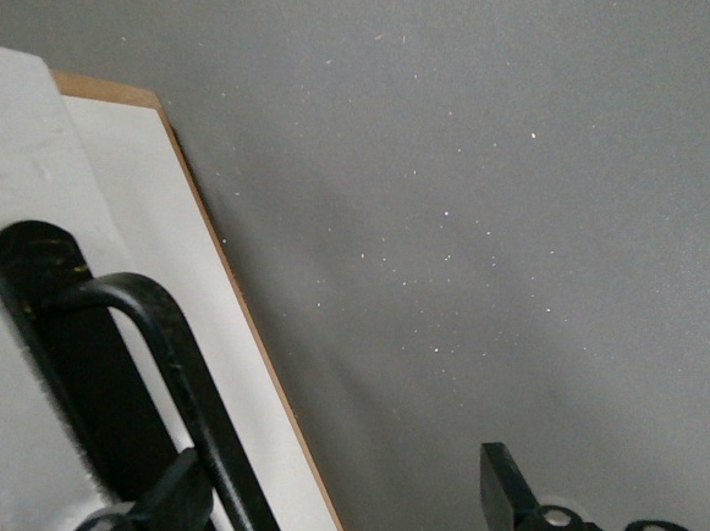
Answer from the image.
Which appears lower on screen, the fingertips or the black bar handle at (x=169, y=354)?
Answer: In the picture, the fingertips appear lower than the black bar handle at (x=169, y=354).
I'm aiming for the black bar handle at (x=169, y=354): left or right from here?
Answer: Confirmed: left.
